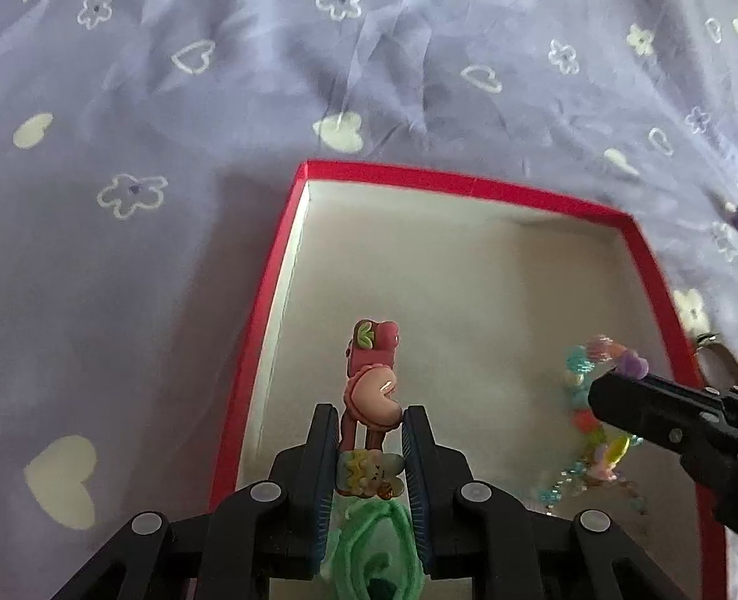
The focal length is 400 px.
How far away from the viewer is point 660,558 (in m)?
0.115

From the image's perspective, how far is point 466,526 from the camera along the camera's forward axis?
7.1 centimetres

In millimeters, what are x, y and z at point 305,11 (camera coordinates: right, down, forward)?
(-55, -254, 277)

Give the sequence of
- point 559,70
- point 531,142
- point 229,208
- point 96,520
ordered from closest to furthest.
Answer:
point 96,520
point 229,208
point 531,142
point 559,70

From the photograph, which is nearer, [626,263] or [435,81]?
[626,263]

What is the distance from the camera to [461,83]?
0.943 feet

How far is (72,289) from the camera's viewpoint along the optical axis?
0.152 meters

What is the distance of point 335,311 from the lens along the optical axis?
0.183 m

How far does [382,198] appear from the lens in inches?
8.73

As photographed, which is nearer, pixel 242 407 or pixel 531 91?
pixel 242 407

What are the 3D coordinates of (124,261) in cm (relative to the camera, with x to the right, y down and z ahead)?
(-11.8, -2.0, 16.6)

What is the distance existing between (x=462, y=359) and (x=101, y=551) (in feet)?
0.512

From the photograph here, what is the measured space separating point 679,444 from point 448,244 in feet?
0.503

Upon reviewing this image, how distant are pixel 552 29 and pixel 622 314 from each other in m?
0.337

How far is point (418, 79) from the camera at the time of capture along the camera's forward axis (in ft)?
0.940

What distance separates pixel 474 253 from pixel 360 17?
0.825ft

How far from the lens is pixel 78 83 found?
0.227m

